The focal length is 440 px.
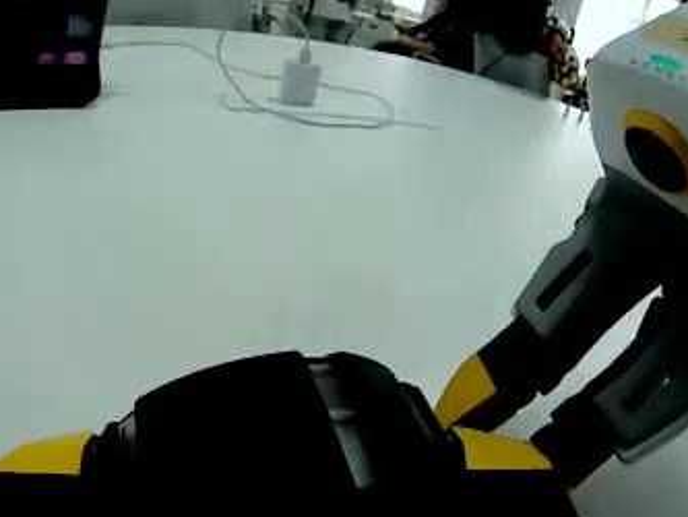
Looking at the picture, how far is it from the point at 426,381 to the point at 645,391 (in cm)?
11.5

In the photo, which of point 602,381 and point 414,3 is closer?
point 602,381

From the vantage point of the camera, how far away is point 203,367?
178 mm

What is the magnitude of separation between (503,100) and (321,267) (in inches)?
37.21

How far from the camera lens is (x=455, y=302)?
10.66 inches

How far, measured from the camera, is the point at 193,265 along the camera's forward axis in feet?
0.755

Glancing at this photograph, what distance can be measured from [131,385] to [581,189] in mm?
599

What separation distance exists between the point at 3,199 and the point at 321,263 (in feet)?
0.719

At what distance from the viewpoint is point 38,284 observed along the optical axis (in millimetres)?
183

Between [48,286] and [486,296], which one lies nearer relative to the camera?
[48,286]

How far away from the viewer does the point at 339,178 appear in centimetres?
36.9

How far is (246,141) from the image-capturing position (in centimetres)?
38.8

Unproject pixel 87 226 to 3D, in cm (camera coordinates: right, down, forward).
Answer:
(-15.4, -1.8, 23.1)

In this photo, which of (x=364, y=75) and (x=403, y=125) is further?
(x=364, y=75)

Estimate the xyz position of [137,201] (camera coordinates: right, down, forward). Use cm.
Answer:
(-13.6, -3.7, 26.5)

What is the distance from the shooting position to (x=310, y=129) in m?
0.456

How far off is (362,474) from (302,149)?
35.9 cm

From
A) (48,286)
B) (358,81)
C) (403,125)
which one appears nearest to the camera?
(48,286)

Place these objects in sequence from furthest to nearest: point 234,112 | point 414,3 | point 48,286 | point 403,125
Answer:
point 414,3, point 403,125, point 234,112, point 48,286

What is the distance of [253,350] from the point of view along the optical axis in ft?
0.636

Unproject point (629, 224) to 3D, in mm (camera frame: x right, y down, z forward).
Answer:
(101, -10, 130)

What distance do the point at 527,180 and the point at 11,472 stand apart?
0.551 metres

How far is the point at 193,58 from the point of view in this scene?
2.066 feet
